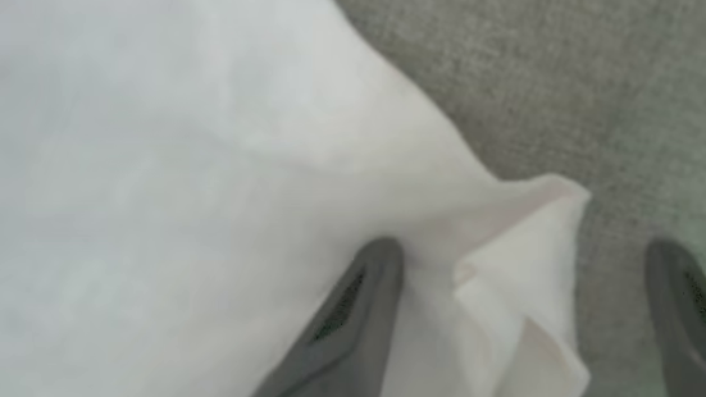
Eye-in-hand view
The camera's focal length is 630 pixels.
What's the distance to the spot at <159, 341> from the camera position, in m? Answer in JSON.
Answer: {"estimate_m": 0.121}
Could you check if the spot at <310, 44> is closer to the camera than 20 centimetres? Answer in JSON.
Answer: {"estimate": true}
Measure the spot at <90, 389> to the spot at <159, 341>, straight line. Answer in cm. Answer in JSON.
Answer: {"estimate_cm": 1.8}
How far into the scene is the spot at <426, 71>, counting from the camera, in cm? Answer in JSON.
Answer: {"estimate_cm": 11.0}
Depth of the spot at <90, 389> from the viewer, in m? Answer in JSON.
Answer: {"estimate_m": 0.128}
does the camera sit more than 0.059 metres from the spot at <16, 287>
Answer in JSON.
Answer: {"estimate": true}
